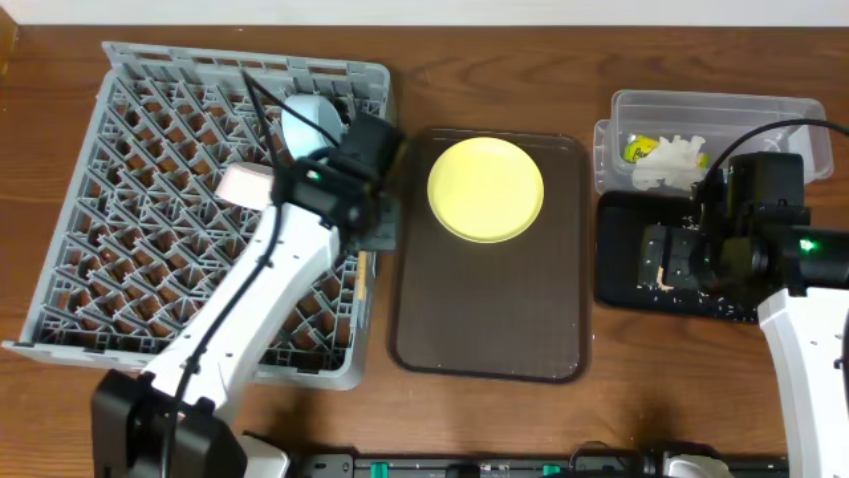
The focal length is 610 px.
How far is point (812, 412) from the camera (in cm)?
42.9
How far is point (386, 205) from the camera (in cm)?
70.2
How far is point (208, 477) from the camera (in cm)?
41.1
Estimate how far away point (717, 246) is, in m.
0.610
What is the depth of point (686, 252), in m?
0.655
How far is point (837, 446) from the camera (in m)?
0.413
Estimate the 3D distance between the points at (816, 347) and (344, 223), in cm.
37.9
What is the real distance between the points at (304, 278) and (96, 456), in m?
0.195
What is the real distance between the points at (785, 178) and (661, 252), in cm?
16.6
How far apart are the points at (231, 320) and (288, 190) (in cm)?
12.5
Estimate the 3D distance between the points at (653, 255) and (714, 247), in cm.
7.6
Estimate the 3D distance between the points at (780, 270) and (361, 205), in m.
0.340
